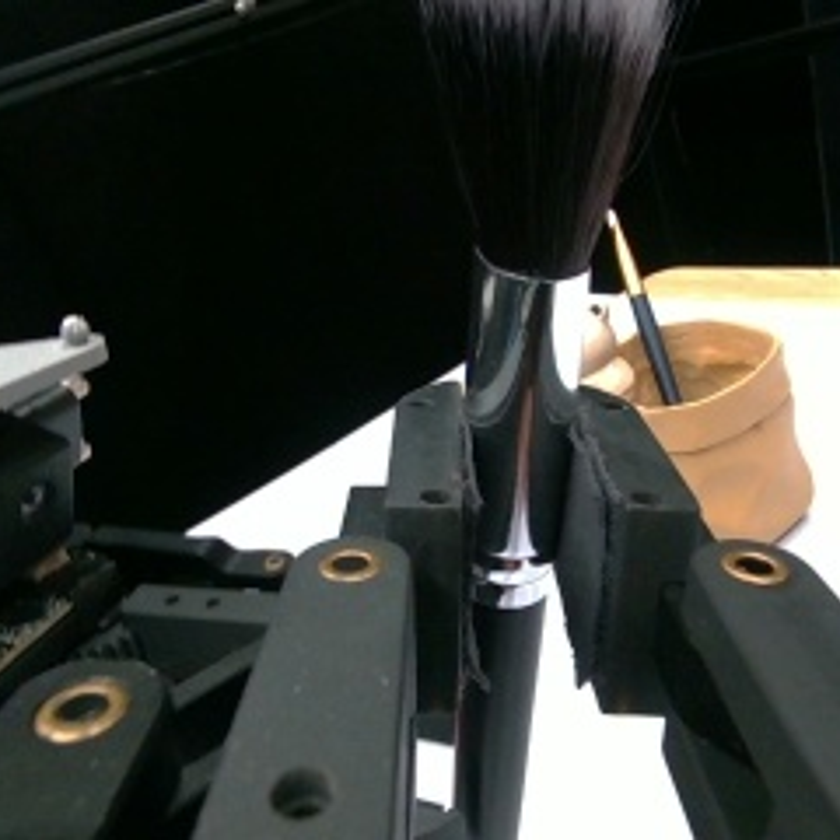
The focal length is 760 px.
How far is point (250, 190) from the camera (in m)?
1.01
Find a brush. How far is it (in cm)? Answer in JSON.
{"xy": [572, 113], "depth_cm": 6.4}
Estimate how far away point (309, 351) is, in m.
1.09
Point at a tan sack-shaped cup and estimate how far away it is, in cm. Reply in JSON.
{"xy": [726, 432], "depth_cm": 26.2}
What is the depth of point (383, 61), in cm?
106.8
